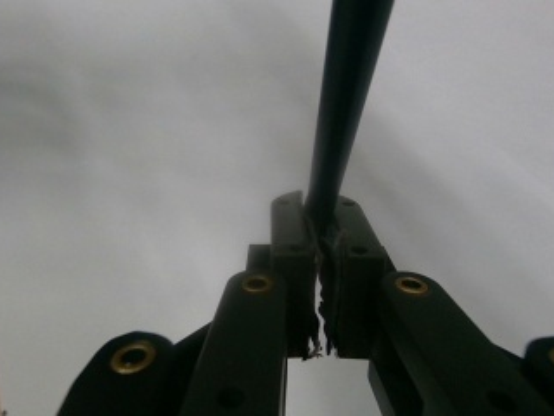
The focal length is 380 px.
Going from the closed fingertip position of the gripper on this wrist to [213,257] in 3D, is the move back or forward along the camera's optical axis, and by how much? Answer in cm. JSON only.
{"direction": "forward", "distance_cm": 9.1}

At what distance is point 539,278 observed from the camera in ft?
0.62

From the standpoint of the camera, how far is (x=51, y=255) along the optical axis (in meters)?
0.21

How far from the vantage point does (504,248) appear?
0.20 m

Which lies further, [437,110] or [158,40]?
[158,40]

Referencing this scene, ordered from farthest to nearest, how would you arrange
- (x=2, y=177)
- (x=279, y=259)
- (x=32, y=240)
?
(x=2, y=177) > (x=32, y=240) > (x=279, y=259)

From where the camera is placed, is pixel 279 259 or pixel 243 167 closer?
pixel 279 259

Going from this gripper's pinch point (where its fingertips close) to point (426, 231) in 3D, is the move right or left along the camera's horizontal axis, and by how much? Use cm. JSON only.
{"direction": "right", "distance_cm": 7.3}

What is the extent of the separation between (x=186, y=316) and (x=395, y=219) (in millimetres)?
123

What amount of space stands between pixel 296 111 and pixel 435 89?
9.8cm

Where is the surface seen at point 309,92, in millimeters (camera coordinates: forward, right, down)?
(264, 22, -81)

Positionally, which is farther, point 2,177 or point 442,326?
point 2,177

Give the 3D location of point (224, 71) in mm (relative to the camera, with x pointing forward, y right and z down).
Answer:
(280, -39, -101)

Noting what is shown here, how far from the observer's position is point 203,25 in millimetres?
311

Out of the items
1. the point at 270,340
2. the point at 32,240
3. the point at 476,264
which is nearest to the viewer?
the point at 270,340

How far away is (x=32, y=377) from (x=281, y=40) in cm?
27.0

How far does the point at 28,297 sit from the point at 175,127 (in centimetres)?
13.2

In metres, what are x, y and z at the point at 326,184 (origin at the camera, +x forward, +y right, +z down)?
(0.083, 0.011, -0.005)

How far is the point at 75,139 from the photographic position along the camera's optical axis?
0.25m

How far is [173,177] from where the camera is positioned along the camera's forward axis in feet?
0.76

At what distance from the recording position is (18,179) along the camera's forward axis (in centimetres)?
23.8

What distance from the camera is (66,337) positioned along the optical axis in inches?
7.28

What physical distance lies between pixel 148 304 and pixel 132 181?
0.08 m

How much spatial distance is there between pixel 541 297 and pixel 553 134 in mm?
113

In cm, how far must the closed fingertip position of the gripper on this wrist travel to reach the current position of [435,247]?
11.7

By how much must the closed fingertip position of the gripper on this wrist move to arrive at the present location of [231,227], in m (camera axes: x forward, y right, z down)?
(0.099, -0.034, 0.005)

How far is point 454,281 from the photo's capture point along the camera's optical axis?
189 mm
